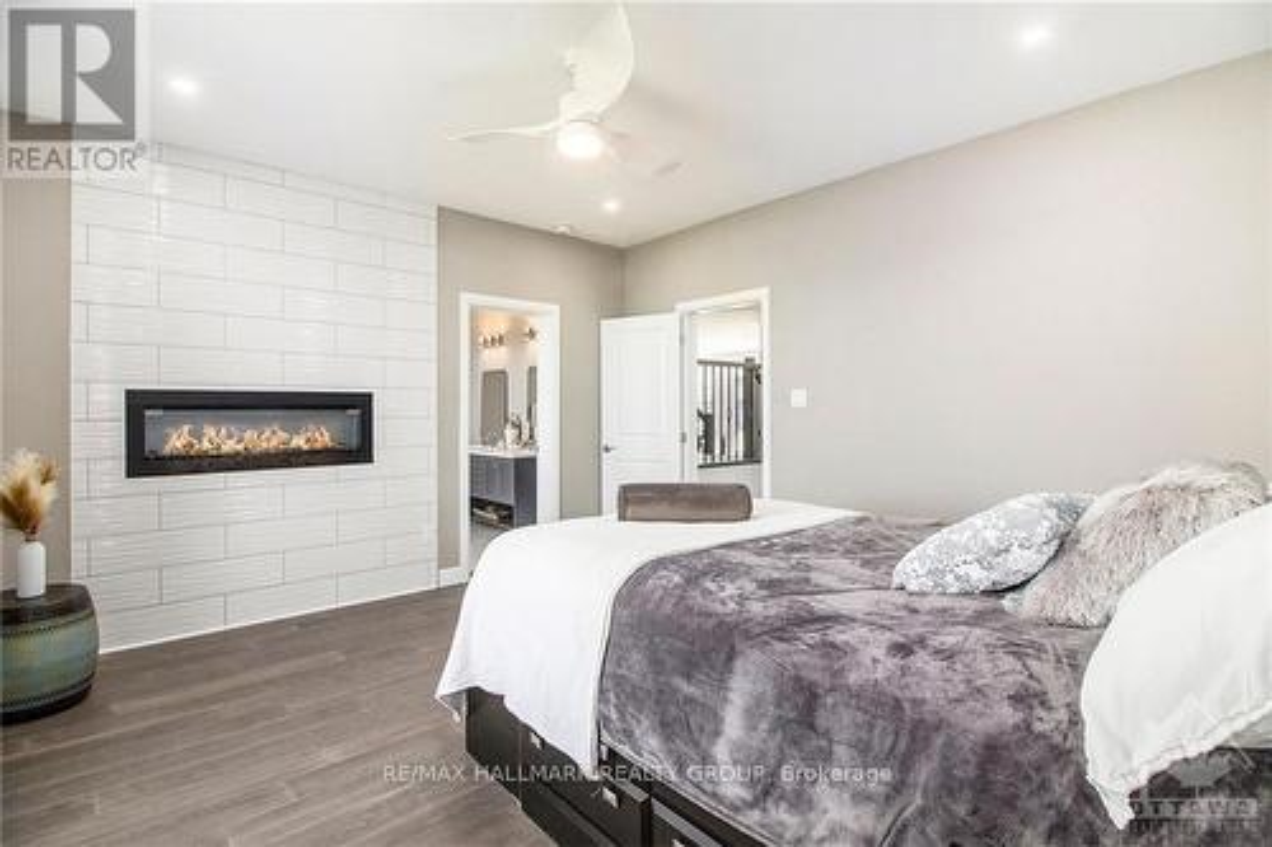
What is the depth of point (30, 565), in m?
2.605
